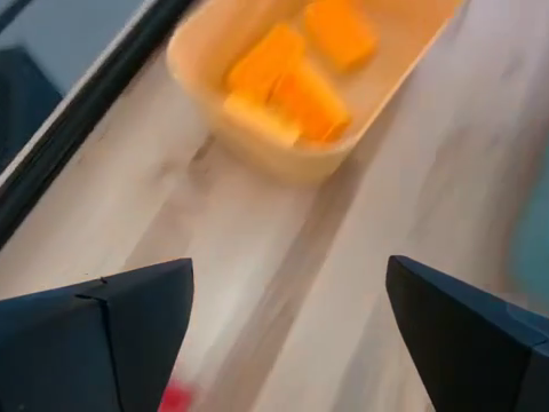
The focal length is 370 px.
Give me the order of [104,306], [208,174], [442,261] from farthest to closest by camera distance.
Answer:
[208,174]
[442,261]
[104,306]

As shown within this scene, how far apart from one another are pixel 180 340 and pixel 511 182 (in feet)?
0.971

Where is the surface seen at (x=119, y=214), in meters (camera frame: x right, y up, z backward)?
(-0.122, -0.007, -0.284)

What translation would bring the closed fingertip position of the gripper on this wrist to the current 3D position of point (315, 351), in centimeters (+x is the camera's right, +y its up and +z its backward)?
(2.2, -7.7, -13.7)

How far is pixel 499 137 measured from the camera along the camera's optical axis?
31.1cm

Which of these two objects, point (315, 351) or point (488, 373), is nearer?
point (488, 373)

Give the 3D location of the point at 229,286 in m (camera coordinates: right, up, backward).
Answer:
(-0.033, -0.058, -0.263)

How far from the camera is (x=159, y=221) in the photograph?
11.10 inches

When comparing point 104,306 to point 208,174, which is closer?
point 104,306

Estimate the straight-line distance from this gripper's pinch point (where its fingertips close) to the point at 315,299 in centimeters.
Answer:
15.9

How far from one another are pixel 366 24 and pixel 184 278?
335 millimetres

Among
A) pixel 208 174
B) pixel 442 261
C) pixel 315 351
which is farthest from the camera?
pixel 208 174

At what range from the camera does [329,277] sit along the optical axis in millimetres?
266

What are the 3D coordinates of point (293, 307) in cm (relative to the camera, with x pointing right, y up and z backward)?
(1.3, -7.0, -25.8)

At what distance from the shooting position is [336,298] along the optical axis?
26.1cm

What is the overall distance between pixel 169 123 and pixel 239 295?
0.527ft

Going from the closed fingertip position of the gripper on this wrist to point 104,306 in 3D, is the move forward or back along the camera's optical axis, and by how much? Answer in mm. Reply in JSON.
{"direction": "back", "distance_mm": 45}

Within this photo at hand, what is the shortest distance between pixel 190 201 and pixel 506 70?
301 millimetres

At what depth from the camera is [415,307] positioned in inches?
3.57

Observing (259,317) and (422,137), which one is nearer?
(259,317)

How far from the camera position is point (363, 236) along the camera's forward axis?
10.95 inches

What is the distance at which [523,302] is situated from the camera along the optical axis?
26.1 cm

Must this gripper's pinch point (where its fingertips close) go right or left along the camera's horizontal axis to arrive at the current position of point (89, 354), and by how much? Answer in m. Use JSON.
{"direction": "left", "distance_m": 0.033}

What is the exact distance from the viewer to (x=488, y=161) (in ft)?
0.993

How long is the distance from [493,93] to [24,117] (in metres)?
0.740

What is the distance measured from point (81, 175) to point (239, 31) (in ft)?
0.572

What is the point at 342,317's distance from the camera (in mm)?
256
